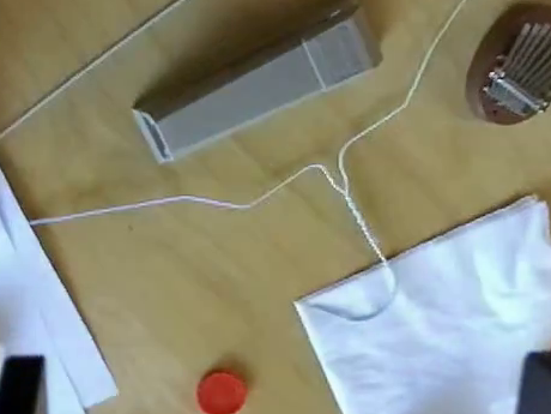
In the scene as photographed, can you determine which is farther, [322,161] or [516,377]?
[516,377]

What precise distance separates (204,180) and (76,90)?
93 mm

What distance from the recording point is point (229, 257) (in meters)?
0.545

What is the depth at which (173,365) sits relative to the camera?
0.554 meters

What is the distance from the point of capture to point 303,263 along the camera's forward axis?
555 mm

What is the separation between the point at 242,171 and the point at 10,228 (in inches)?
5.65

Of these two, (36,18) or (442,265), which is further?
(442,265)

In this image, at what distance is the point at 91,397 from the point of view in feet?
1.796

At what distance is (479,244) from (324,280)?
0.097 meters

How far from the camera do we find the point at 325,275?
0.559 meters

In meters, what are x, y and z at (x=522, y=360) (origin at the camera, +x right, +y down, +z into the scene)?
(0.155, 0.099, 0.591)

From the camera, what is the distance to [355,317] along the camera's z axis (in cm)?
56.8

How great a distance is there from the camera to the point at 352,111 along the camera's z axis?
21.20 inches

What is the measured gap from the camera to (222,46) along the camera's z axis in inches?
20.29

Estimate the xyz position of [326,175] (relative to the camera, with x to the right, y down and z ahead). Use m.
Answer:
(0.029, -0.018, 0.542)

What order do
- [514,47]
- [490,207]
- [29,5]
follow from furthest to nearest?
[490,207] → [514,47] → [29,5]

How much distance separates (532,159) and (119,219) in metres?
0.250

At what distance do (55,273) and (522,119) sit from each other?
0.287 meters

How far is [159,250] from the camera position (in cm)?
53.6

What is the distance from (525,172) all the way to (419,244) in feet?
0.243

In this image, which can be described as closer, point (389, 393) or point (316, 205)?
point (316, 205)

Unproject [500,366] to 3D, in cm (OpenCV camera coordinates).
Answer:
(14.1, 10.4, 59.2)

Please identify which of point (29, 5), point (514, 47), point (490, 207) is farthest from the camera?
point (490, 207)
